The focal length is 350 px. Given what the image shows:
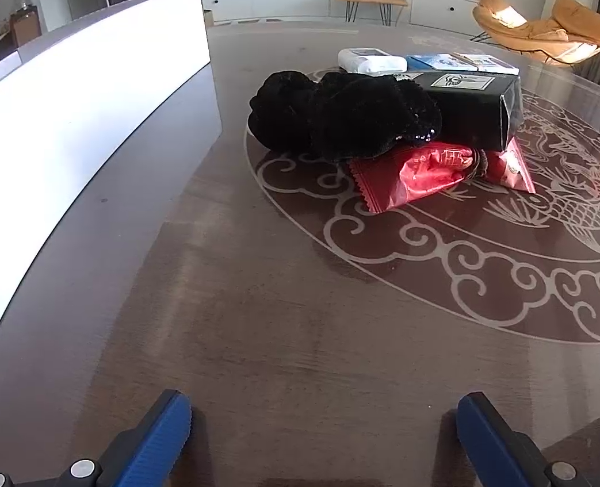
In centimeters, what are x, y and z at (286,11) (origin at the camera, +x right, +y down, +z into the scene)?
(-13.1, -182.2, 233.5)

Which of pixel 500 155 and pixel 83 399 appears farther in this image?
pixel 500 155

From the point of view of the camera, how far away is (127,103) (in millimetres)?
257

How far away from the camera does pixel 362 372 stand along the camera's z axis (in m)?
0.13

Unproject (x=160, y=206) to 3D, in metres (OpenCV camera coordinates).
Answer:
(-0.083, -0.024, 0.202)

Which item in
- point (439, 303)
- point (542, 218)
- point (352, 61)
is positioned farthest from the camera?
point (352, 61)

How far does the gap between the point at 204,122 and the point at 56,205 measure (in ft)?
0.43

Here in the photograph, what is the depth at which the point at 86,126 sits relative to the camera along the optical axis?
21.5 cm

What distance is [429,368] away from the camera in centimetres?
12.6

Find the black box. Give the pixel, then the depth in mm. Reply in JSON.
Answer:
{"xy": [473, 110], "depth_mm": 165}

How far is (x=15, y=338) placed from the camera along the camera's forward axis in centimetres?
14.4

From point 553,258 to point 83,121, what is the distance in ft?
1.02

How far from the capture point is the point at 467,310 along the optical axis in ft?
0.47

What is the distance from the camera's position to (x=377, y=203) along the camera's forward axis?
0.17 m

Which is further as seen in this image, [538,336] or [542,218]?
[542,218]

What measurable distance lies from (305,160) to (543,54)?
1786 millimetres

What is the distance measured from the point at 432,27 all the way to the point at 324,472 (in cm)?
284.2

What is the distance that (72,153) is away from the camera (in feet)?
0.68
